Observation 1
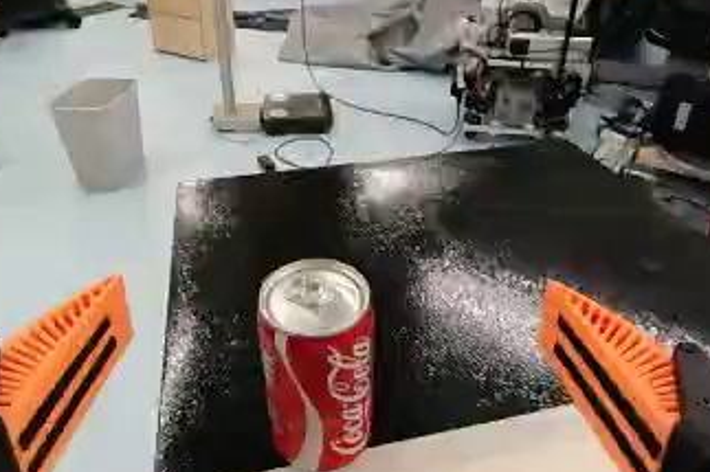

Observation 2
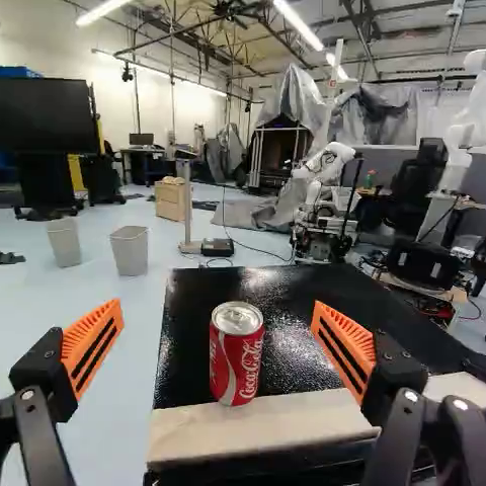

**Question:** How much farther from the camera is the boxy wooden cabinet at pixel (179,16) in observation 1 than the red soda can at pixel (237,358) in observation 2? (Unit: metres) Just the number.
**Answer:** 3.31

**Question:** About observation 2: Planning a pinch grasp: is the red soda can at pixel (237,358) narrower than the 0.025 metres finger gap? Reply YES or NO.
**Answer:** NO

